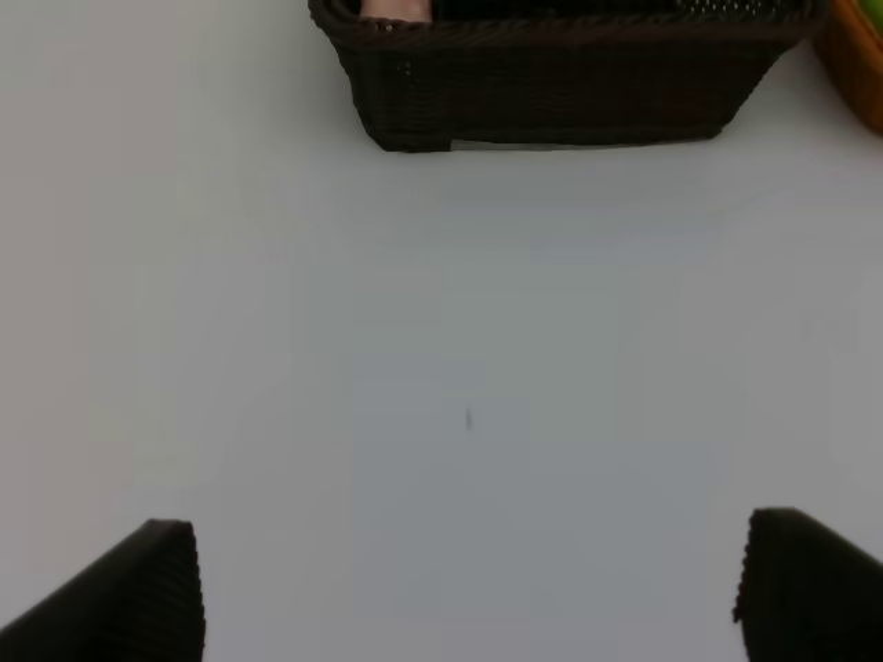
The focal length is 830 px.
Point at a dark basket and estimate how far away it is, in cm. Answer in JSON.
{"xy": [632, 72], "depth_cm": 48.4}
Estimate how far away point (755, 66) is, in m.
0.491
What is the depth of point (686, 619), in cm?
36.9
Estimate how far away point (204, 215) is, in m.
0.486
